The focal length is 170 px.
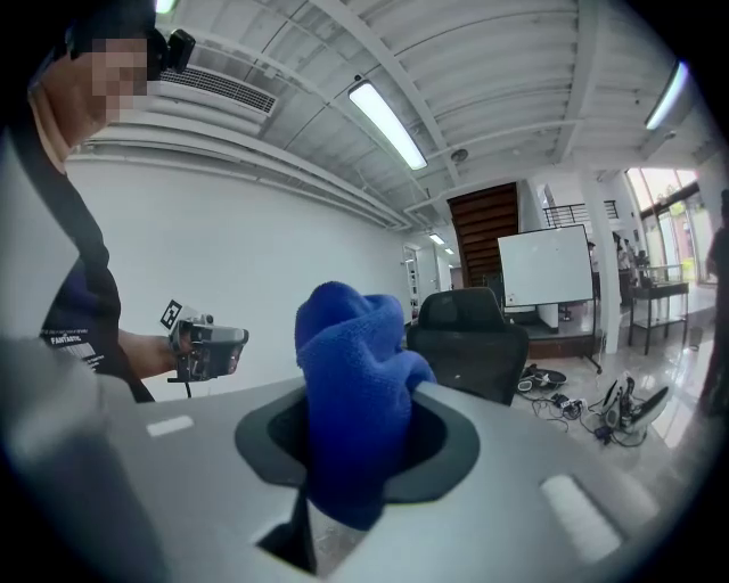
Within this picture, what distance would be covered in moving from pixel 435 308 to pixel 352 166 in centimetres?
222.1

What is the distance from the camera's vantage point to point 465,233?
10.739 ft

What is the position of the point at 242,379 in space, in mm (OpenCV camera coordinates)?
(-1124, 851, 1319)

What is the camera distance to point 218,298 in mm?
1272

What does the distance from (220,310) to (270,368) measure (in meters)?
0.750

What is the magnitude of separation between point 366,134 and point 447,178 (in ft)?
5.248

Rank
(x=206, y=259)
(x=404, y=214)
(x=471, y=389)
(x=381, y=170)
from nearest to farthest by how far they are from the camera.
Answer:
(x=471, y=389), (x=206, y=259), (x=381, y=170), (x=404, y=214)

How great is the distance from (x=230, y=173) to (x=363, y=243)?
216.5cm

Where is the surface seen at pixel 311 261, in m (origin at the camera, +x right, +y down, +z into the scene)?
(-0.632, -0.345, 2.097)

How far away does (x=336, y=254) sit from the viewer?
7.973 feet

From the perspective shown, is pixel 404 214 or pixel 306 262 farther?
pixel 404 214

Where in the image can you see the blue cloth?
(352,387)

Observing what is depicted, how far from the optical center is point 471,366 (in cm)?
59.6

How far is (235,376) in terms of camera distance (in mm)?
1279

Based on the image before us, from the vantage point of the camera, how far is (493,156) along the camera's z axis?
1715 mm

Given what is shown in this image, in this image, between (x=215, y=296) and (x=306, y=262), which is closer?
(x=215, y=296)

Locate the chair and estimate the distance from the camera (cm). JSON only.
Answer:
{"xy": [467, 342], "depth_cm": 62.9}

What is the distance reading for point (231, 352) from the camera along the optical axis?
0.809 feet

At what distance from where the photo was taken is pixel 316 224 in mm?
2202
